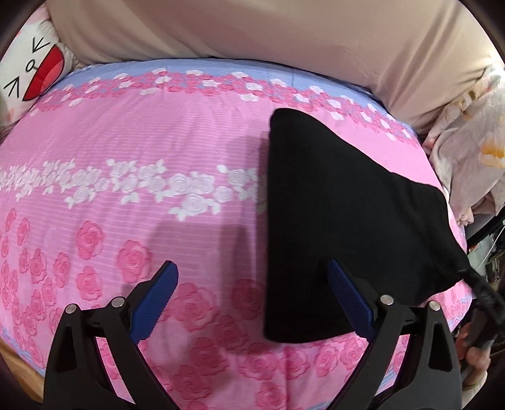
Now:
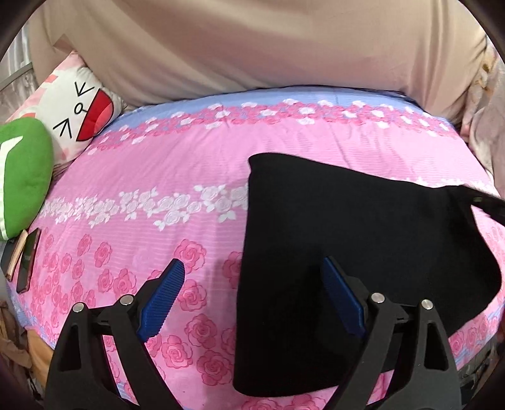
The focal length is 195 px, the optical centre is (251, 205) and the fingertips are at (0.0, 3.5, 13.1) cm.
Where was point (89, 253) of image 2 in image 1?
[13, 229]
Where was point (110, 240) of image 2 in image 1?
[30, 216]
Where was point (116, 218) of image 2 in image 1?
[36, 191]
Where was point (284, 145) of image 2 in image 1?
[214, 120]
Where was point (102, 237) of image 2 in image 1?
[24, 213]
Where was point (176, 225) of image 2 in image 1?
[83, 204]
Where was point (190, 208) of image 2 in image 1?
[98, 185]
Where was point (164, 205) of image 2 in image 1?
[77, 179]
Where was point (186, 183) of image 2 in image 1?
[101, 156]
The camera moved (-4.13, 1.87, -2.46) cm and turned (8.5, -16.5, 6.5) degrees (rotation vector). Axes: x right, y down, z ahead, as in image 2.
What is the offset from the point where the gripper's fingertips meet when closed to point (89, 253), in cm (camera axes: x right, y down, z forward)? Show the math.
In image 1: (13, 229)
Lens distortion: too large to triangulate
Estimated depth ≈ 20.0 cm
Right of the camera ≈ -23.3 cm
Down from the camera ≈ 6.9 cm
Offset = (right, down, depth) − fingertips = (-23.3, 6.9, 20.0) − (0.0, 3.5, 13.1) = (-23.3, 3.4, 6.9) cm
Between the fingers? no
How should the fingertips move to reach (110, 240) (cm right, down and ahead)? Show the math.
In image 1: (30, 216)
Lens distortion: too large to triangulate
Estimated depth ≈ 21.3 cm
Right of the camera ≈ -19.4 cm
Down from the camera ≈ 4.9 cm
Offset = (right, down, depth) − fingertips = (-19.4, 4.9, 21.3) − (0.0, 3.5, 13.1) = (-19.4, 1.4, 8.2) cm
Between the fingers? no
